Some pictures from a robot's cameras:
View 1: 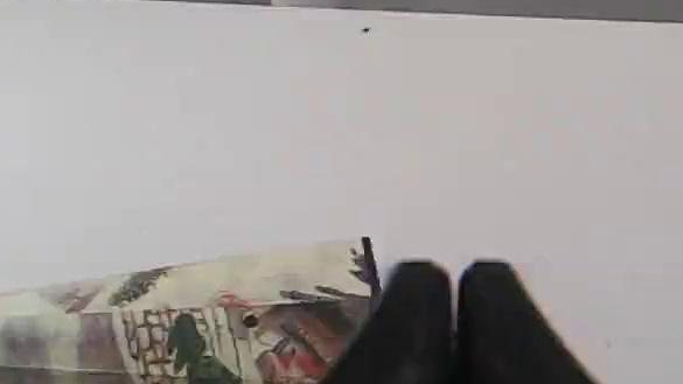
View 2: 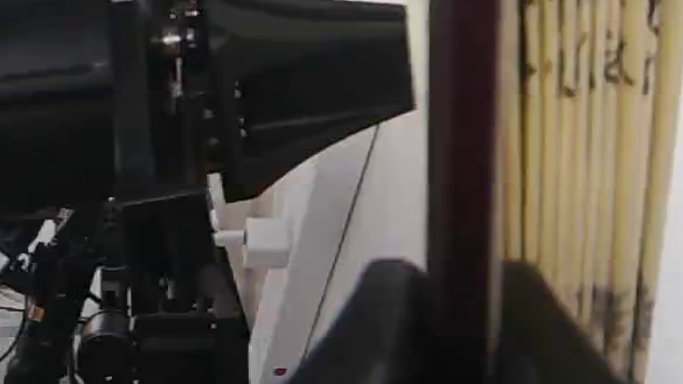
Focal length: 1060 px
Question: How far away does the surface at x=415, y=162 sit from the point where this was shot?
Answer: approx. 0.574 meters

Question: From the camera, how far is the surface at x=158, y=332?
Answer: approx. 1.382 meters

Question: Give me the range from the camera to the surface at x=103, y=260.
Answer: approx. 1.519 meters

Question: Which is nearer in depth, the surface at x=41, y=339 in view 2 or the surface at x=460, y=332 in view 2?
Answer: the surface at x=460, y=332 in view 2

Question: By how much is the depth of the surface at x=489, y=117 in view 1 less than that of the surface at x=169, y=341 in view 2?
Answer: 0.814 meters

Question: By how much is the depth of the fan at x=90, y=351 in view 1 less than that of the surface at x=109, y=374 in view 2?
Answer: 0.980 meters

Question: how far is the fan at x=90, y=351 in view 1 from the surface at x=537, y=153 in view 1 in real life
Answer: approx. 0.245 meters

